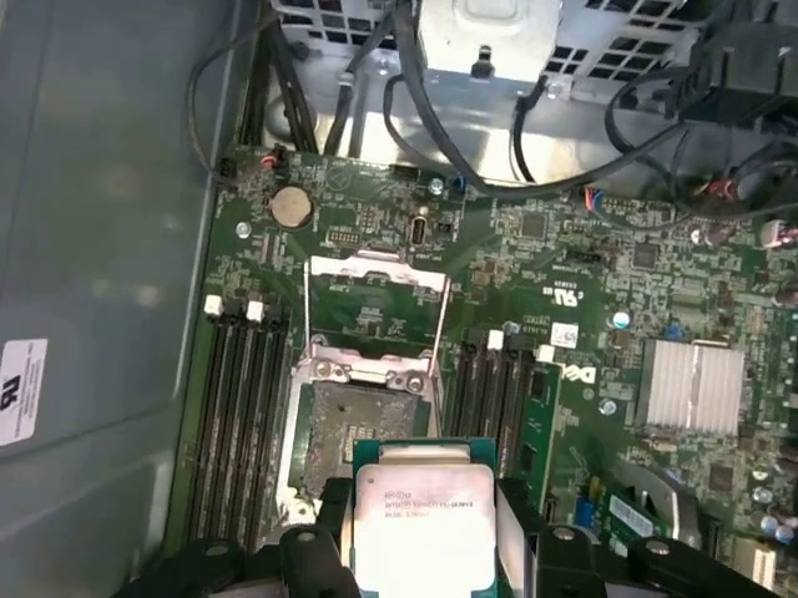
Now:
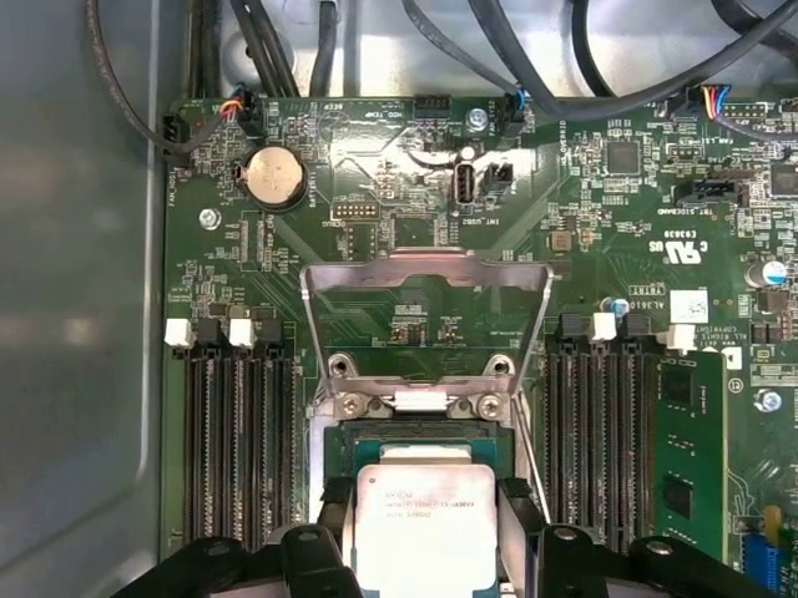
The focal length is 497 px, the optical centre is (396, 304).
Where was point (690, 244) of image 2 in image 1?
[571, 292]
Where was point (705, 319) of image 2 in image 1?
[573, 345]
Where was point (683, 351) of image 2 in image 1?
[544, 363]
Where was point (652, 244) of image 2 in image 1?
[545, 289]
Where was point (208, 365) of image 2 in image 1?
[229, 330]
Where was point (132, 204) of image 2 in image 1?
[194, 215]
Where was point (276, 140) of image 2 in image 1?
[295, 181]
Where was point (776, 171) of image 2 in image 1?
[638, 250]
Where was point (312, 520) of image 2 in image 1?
[284, 445]
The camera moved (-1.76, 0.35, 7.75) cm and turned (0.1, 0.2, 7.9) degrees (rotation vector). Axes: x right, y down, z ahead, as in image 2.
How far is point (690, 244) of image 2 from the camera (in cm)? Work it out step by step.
Match in image 1: (571, 292)
Lens distortion: small
Without the rotation = (571, 292) rotated by (-0.1, -0.2, -7.9) degrees = (566, 269)
Disparity in x = 566 - 690 = -124 px
Pixels from centre = 566 - 396 = 170 px
Depth = (focal length * move right - pixels from centre * move ahead) / disparity = (497 * (-1.76) - 170 * 7.75) / (-124) = (-874.72 - 1317.5) / (-124) = -2192.22 / (-124) = 17.7 cm
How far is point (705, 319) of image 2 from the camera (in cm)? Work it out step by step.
Match in image 1: (573, 345)
Lens distortion: small
Without the rotation = (573, 345) rotated by (-0.1, -0.2, -7.9) degrees = (575, 321)
Disparity in x = 575 - 705 = -130 px
Pixels from centre = 575 - 396 = 179 px
Depth = (focal length * move right - pixels from centre * move ahead) / disparity = (497 * (-1.76) - 179 * 7.75) / (-130) = (-874.72 - 1387.25) / (-130) = -2261.97 / (-130) = 17.4 cm
